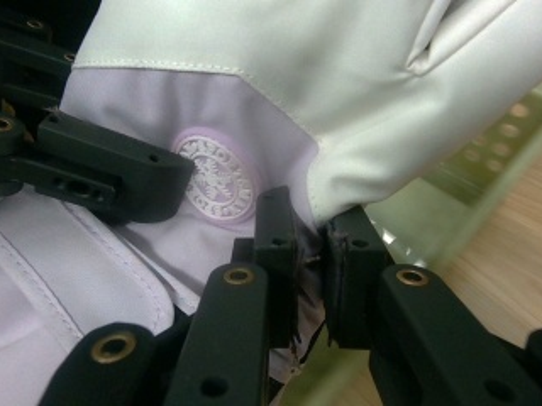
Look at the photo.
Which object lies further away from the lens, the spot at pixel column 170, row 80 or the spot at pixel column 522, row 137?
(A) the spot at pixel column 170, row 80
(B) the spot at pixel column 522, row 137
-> B
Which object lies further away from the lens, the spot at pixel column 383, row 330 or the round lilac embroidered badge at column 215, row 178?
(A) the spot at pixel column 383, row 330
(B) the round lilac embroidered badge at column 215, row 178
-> B
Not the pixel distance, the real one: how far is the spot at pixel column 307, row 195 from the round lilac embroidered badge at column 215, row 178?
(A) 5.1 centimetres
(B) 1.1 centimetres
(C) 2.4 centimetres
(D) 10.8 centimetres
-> C
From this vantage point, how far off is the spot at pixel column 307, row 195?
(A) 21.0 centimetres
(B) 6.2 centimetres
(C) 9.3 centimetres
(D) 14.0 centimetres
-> C
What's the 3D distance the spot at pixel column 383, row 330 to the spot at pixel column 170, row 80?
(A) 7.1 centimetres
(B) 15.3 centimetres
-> A
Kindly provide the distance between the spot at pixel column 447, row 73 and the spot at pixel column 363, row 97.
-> 1.7 centimetres
